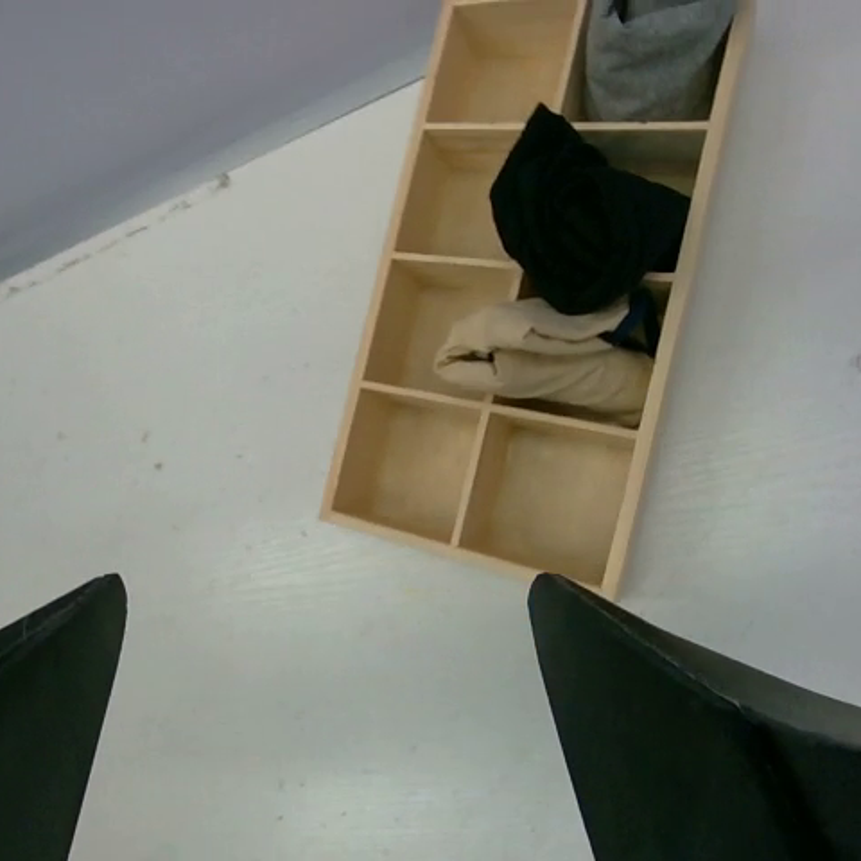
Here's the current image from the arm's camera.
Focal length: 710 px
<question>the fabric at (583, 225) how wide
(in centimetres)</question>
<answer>Approx. 8.3 cm.</answer>
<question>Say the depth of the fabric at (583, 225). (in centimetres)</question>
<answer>Approx. 31.4 cm.</answer>
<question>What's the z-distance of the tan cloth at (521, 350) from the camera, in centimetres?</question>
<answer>Approx. 33.3 cm.</answer>
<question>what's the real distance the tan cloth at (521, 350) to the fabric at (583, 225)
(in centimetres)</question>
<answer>Approx. 6.2 cm.</answer>
